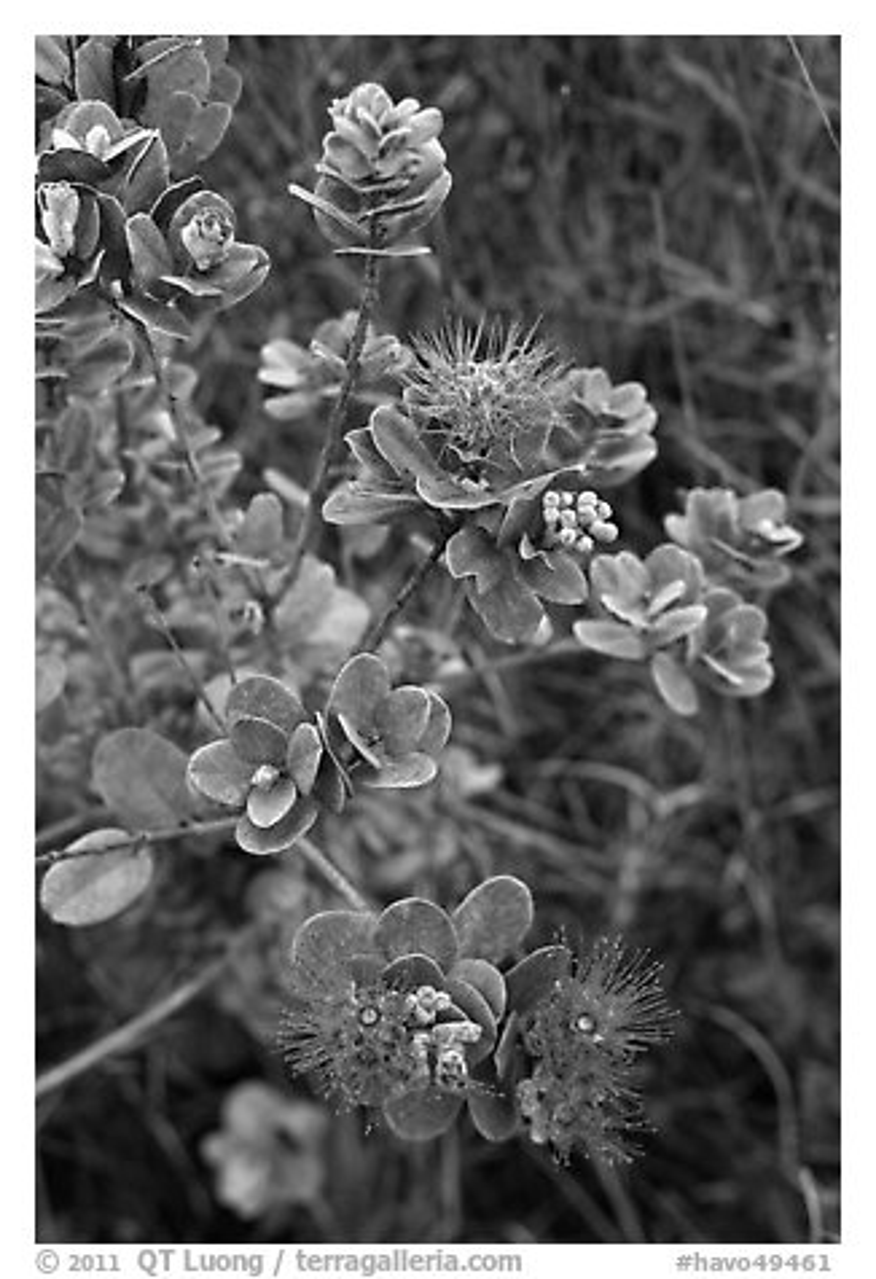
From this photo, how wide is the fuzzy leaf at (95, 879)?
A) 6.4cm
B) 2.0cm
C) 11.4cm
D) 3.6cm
B
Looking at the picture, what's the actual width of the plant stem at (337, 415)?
0.3cm.
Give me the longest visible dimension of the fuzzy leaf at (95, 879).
2.9cm.
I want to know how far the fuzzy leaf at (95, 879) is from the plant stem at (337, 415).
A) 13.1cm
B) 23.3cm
A
